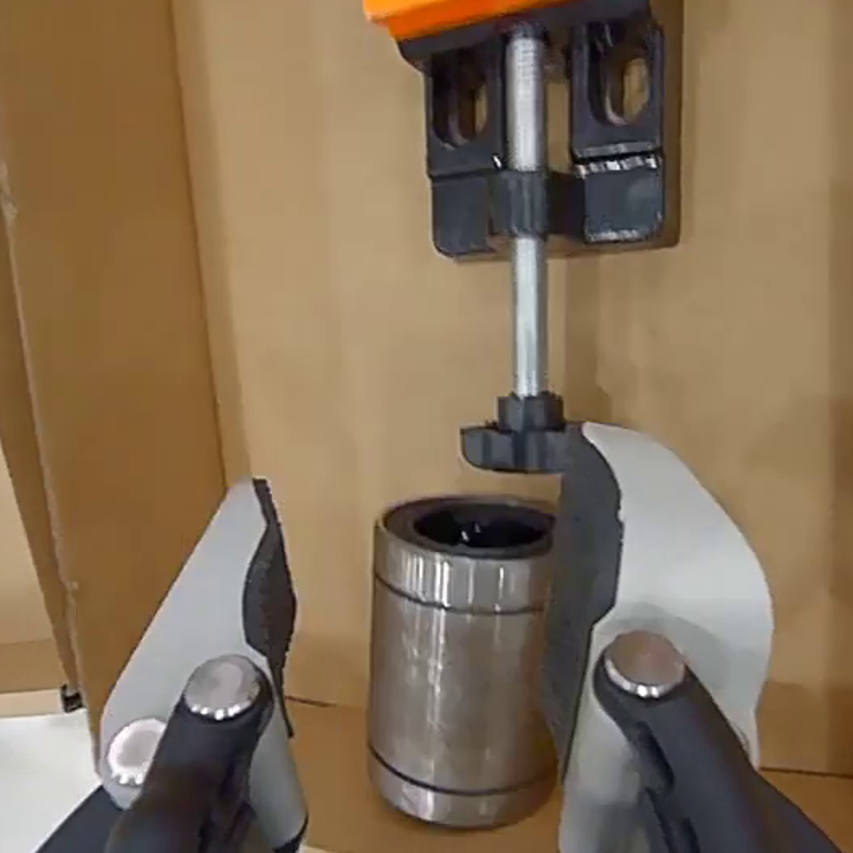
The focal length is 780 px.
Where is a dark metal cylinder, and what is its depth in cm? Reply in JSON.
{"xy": [457, 737], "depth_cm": 18.2}
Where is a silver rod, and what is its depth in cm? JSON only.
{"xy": [521, 54], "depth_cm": 16.5}
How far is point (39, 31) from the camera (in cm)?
19.7
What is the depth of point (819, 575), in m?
0.192
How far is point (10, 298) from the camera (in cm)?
21.4
